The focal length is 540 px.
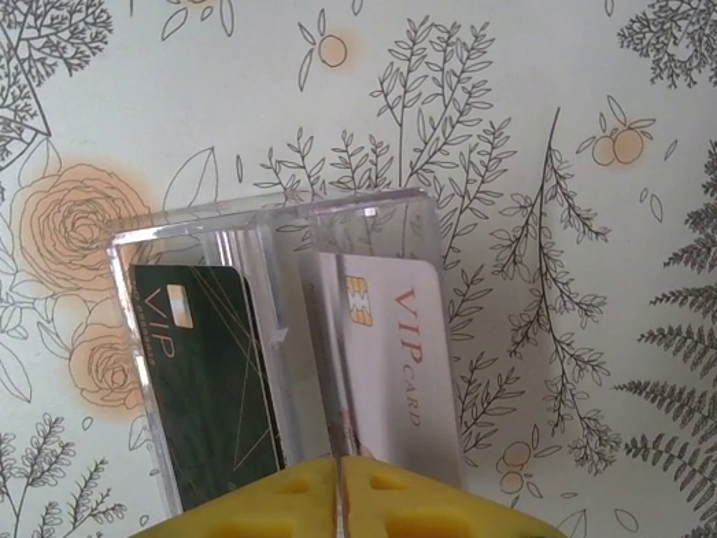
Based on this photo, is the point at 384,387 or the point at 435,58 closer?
the point at 384,387

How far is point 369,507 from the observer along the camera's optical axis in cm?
7.1

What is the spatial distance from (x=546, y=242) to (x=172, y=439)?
12.7cm

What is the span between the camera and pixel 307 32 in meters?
0.15

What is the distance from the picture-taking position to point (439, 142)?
161 mm

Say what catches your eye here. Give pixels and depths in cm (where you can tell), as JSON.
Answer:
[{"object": "dark credit card", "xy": [209, 376], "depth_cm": 13.0}, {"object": "clear plastic tray", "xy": [263, 217]}, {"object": "pale credit card", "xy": [399, 363], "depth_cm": 11.4}]

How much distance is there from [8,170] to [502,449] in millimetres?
175

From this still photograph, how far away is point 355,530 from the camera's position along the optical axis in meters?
0.07

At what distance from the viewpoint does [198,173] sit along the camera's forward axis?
15.4cm

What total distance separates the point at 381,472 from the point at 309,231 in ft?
0.26

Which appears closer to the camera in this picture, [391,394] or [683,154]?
[391,394]

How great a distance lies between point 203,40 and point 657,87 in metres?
0.14

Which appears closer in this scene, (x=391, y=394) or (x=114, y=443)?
(x=391, y=394)

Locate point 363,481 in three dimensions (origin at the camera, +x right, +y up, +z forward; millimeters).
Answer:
(1, -32, 80)

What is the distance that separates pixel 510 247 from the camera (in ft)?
0.55

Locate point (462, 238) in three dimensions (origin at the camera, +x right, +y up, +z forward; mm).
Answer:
(32, 9, 166)

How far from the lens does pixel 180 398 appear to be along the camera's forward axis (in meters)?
0.14

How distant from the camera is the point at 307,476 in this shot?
8.1 cm
